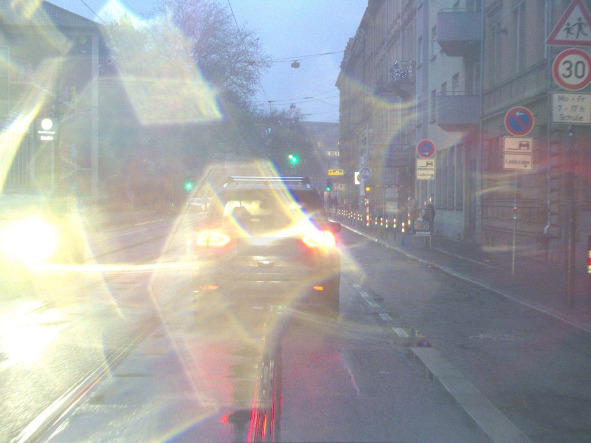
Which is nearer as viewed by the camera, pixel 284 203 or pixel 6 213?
pixel 284 203

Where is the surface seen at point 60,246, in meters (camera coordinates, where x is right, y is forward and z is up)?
(-3.79, 20.41, -0.39)

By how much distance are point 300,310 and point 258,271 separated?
67 cm

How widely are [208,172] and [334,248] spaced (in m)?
1.72

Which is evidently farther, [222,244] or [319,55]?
[319,55]

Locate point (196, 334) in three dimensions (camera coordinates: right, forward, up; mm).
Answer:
(-1152, 14793, -1315)

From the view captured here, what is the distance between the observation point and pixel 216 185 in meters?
14.7

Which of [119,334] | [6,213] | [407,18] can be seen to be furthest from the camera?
[6,213]

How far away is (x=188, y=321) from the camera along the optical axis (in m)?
14.7

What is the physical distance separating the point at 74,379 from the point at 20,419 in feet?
6.58

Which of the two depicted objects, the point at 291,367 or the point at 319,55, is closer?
the point at 291,367

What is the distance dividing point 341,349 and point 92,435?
676 centimetres

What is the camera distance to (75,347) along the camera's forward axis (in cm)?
1261

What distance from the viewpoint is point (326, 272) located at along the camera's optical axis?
14.8 meters

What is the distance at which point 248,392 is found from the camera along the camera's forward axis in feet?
47.7

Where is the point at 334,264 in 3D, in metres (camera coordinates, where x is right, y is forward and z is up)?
(0.45, 14.79, -0.50)

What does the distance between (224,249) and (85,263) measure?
19.9 ft

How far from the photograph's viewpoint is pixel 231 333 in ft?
48.1

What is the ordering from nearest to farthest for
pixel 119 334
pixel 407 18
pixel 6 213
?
pixel 119 334 < pixel 407 18 < pixel 6 213

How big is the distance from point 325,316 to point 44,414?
6.31 metres

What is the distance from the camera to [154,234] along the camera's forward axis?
14655 mm

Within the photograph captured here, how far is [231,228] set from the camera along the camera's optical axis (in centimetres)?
1481

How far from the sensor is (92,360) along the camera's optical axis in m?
11.7
